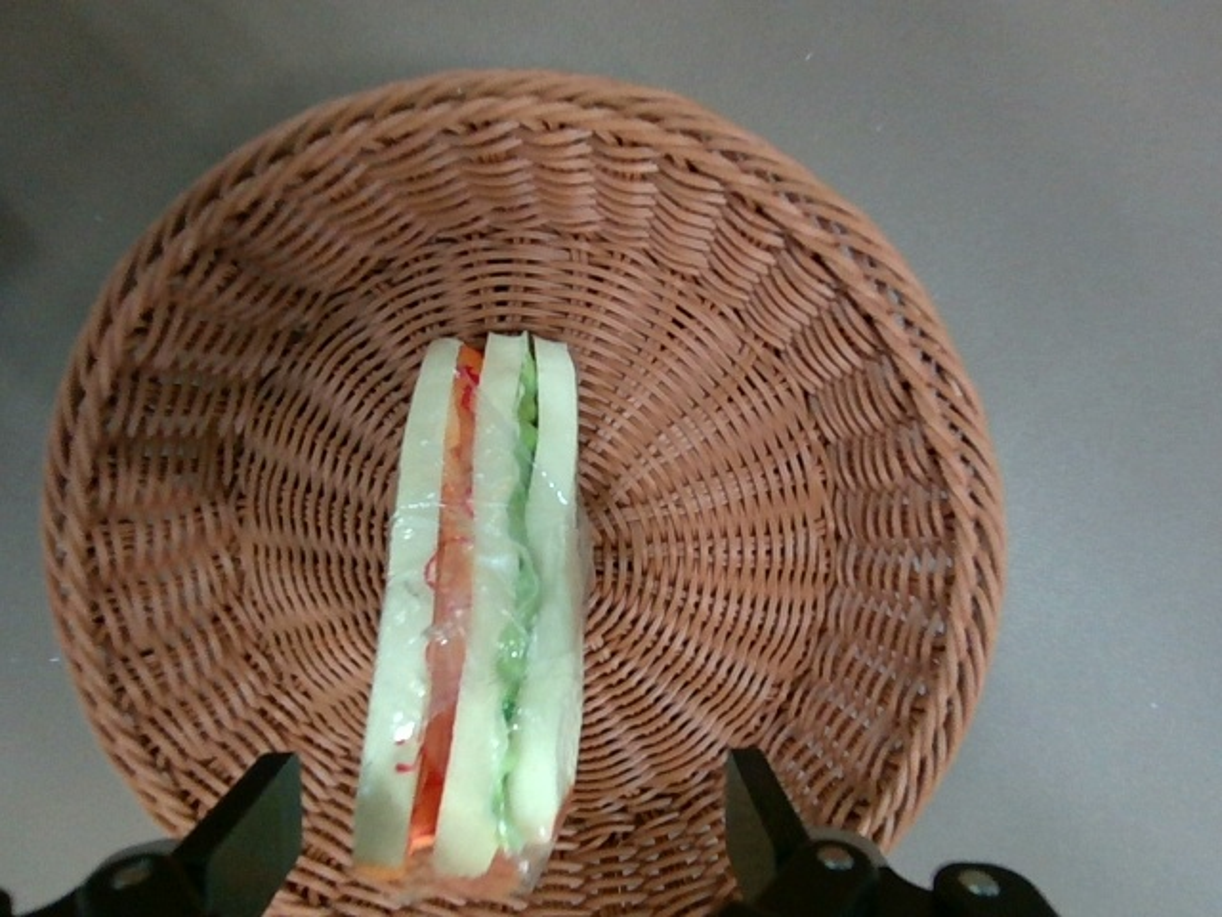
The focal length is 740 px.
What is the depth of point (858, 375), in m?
0.238
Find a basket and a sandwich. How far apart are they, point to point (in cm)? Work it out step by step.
Basket: at (804, 381), depth ~ 25.1 cm
Sandwich: at (480, 610), depth ~ 20.0 cm
Offset across the image ~ 12.1 cm
Depth offset = 25.1 - 20.0 = 5.1 cm
Distance = sqrt(offset across the image**2 + depth offset**2) = sqrt(12.1**2 + 5.1**2) = 13.1 cm
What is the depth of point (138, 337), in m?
0.219
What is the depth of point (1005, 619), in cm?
27.9
